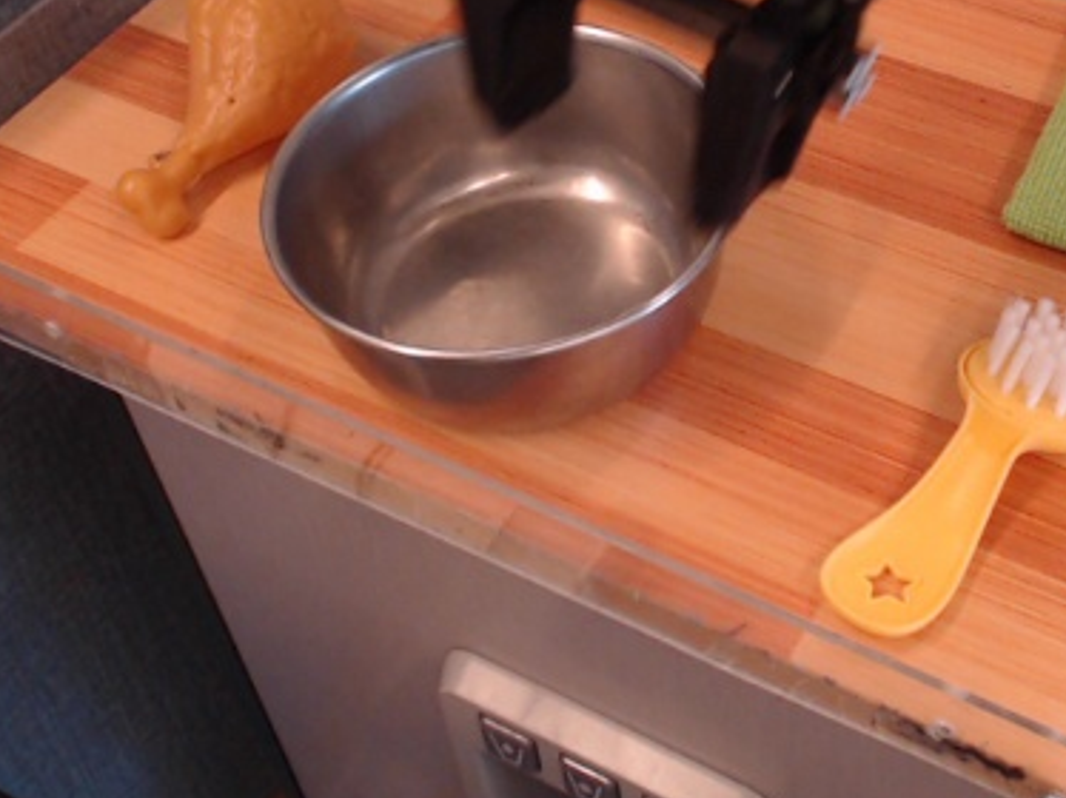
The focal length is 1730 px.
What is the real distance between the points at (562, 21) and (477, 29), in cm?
2.4
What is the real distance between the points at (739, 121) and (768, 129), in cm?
0.6
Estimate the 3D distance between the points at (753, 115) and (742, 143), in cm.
0.8
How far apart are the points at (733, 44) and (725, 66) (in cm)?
0.6
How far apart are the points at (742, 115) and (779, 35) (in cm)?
2.0
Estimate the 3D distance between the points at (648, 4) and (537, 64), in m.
0.043
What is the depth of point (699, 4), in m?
0.341
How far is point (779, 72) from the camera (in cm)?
32.7
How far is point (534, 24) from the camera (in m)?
0.371
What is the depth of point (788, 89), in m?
0.330
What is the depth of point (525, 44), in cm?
37.1
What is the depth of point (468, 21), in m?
0.364
